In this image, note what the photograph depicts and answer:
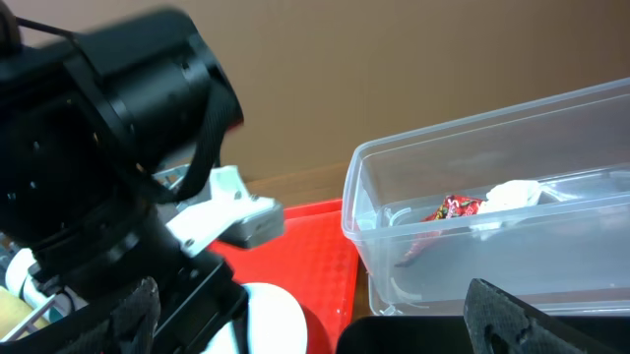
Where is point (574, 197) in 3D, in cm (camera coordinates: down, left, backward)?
(2.3, -27.9, -33.5)

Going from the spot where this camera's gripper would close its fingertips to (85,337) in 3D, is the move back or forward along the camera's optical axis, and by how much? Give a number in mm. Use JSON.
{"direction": "back", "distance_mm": 30}

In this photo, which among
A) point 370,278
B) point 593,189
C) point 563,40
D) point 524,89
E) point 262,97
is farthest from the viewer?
point 262,97

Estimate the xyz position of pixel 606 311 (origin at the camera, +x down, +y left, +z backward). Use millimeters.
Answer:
(97, -211, -227)

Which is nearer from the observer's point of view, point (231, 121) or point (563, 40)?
point (231, 121)

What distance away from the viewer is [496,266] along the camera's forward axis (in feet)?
0.814

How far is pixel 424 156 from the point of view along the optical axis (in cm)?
38.9

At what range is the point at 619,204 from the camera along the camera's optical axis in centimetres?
19.4

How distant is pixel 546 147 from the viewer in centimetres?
35.2

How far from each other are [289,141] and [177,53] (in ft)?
1.631

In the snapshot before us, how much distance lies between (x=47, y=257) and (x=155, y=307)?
0.289 ft

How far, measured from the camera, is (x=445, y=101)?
1.767 ft

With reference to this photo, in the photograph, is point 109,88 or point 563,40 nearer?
point 109,88

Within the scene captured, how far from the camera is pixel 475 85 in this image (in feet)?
1.687

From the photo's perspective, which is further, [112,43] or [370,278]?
[370,278]

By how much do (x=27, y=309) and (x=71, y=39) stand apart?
0.386 meters

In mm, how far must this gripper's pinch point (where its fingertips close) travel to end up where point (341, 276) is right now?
275

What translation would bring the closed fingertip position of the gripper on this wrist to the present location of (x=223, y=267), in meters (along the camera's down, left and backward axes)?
(0.018, 0.050, -0.087)

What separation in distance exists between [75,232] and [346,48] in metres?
0.490

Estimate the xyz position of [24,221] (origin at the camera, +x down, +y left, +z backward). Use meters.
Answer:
(0.019, 0.120, -0.132)

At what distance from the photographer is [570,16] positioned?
0.442 metres

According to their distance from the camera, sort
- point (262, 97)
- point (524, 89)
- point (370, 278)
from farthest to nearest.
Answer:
point (262, 97)
point (524, 89)
point (370, 278)

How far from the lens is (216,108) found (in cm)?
15.5

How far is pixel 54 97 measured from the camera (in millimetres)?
137

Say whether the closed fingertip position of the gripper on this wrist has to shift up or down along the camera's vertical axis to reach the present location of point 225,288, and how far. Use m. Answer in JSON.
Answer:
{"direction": "down", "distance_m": 0.030}

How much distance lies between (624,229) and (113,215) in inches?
11.98

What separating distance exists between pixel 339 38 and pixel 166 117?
44.9 centimetres
